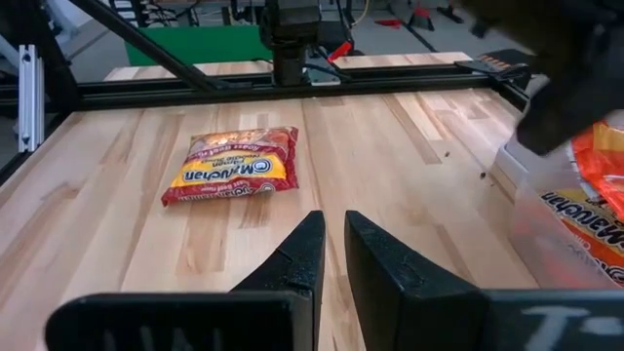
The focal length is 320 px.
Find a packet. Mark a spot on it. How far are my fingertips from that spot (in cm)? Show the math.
Where the fingertips would meet: pixel (342, 230), depth ≈ 10.9 cm
Packet: pixel (239, 164), depth ≈ 35.1 cm
Forward = object depth - fingertip depth = 35.1 - 10.9 = 24.2 cm
Right of the fingertips ≈ -9.0 cm
Down from the fingertips ≈ -3.1 cm
Total distance = √(forward² + right² + down²) = √(24.2² + (-9.0)² + (-3.1)²) = 26.0 cm
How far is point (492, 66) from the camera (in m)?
0.597
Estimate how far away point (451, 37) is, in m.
3.334
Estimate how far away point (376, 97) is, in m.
0.549
